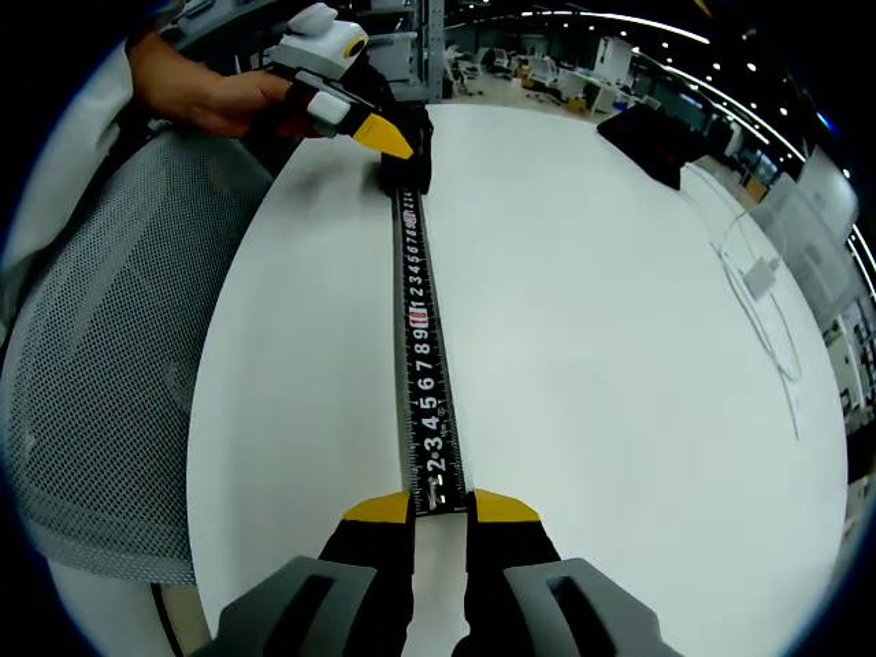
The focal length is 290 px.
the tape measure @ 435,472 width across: 2.4 cm
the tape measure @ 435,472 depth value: 11.3 cm
